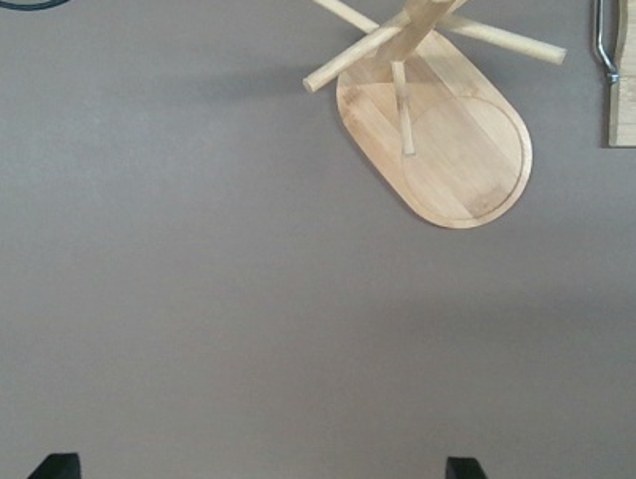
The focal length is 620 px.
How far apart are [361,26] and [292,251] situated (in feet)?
0.79

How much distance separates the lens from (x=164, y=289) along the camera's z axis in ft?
2.08

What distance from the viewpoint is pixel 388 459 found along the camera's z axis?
0.65 m

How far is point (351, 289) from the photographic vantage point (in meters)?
0.64

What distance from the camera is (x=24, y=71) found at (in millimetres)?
610

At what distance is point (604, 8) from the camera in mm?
608

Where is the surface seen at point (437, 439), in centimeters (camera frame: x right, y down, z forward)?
(12.6, 21.2, 65.1)

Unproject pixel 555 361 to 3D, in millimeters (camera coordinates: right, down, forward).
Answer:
(247, 127, 644)

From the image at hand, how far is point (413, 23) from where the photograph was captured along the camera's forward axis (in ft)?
1.23

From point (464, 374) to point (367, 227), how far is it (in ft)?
0.61

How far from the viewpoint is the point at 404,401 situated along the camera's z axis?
0.65 m

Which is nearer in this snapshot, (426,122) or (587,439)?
(426,122)

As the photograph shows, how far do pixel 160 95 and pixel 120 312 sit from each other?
0.23 meters

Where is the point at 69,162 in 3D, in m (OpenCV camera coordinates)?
(-0.252, -0.078, 0.620)

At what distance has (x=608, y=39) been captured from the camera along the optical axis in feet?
2.00

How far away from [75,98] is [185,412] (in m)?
0.34

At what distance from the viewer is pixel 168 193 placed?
0.62 m

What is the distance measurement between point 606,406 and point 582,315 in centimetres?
10.2

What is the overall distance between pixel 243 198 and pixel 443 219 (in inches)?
7.96
